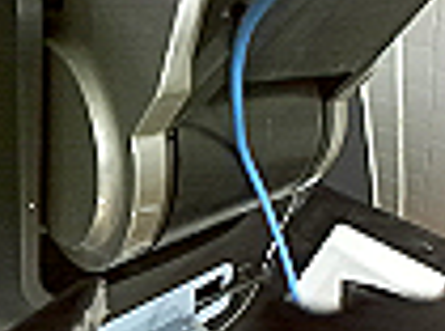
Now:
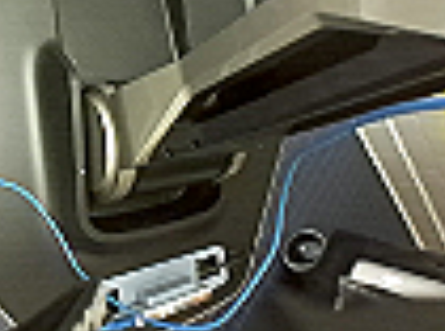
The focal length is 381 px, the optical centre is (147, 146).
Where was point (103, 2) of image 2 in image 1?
out of view
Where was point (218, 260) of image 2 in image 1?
[223, 282]
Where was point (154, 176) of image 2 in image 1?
[177, 226]
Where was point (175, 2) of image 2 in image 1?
out of view
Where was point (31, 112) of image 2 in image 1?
out of view
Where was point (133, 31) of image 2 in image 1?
out of view
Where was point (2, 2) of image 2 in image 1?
out of view
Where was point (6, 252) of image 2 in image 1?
out of view
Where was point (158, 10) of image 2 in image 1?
out of view
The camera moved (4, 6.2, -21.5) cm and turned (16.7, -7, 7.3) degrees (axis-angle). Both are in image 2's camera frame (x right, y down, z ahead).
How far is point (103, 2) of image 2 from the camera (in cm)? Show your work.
Same point in image 1: out of view, so can't triangulate
Depth by eye ≈ 50.0 cm
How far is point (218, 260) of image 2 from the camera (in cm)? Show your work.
Same point in image 1: (223, 282)
Lens distortion: small
Corrected for the turn = (223, 282) rotated by (-16.7, 7, -7.3) degrees = (319, 418)
Disparity in y = 418 − 260 = 158 px
Pixels from centre = 418 − 146 = 272 px
Depth = (focal length × move down − pixels from centre × move ahead) / disparity = (381 × 6.2 − 272 × (-21.5)) / 158 = (2362.2 − (-5848)) / 158 = 8210.2 / 158 = 52.0 cm
